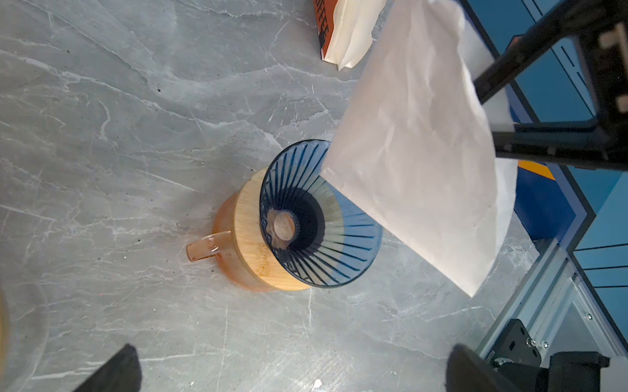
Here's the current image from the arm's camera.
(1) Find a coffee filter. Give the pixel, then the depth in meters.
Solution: column 418, row 127, 0.144 metres
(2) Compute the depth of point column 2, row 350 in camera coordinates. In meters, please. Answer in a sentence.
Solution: I'd estimate 0.149 metres.
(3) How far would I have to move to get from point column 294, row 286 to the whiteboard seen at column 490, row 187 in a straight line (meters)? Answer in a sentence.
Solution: I don't see a whiteboard.
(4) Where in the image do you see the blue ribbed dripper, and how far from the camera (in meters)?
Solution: column 314, row 220, 0.277 metres
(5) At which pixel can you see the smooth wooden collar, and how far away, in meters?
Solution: column 247, row 227, 0.243 metres
